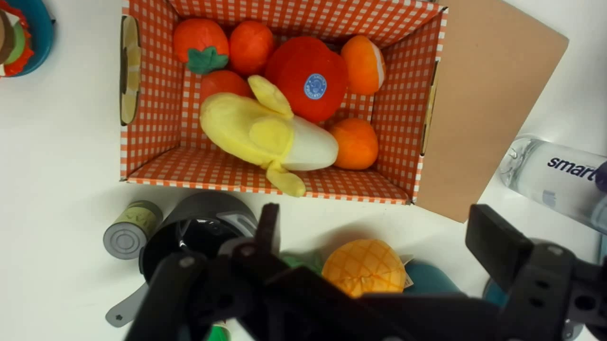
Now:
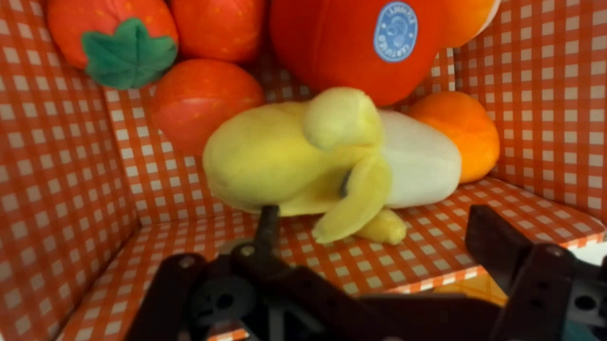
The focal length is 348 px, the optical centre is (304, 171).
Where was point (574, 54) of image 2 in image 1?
[412, 110]
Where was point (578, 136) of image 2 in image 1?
[408, 151]
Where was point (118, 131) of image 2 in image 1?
[185, 92]
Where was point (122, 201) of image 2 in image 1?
[176, 127]
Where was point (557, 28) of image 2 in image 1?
[409, 97]
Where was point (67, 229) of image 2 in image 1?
[154, 126]
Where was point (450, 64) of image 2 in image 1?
[370, 105]
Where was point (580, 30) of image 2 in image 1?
[416, 100]
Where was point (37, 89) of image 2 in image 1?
[162, 61]
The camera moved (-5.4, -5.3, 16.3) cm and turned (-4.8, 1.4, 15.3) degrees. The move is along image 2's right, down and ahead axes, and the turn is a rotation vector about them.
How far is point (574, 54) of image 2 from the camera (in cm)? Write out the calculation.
Match in image 1: (412, 110)
Lens distortion: small
Without the rotation = (412, 110) rotated by (4.8, -1.4, -15.3) degrees = (381, 54)
Parallax in x = 381 − 574 = -193 px
Pixels from centre = 381 − 304 = 77 px
Depth = (focal length × move right − pixels from centre × move ahead) ÷ parallax = (348 × (-5.4) − 77 × 16.3) ÷ (-193) = (-1879.2 − 1255.1) ÷ (-193) = -3134.3 ÷ (-193) = 16.2 cm
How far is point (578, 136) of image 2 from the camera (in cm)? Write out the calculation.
Match in image 1: (408, 151)
Lens distortion: small
Without the rotation = (408, 151) rotated by (4.8, -1.4, -15.3) degrees = (387, 96)
Parallax in x = 387 − 578 = -191 px
Pixels from centre = 387 − 304 = 83 px
Depth = (focal length × move right − pixels from centre × move ahead) ÷ parallax = (348 × (-5.4) − 83 × 16.3) ÷ (-191) = (-1879.2 − 1352.9) ÷ (-191) = -3232.1 ÷ (-191) = 16.9 cm
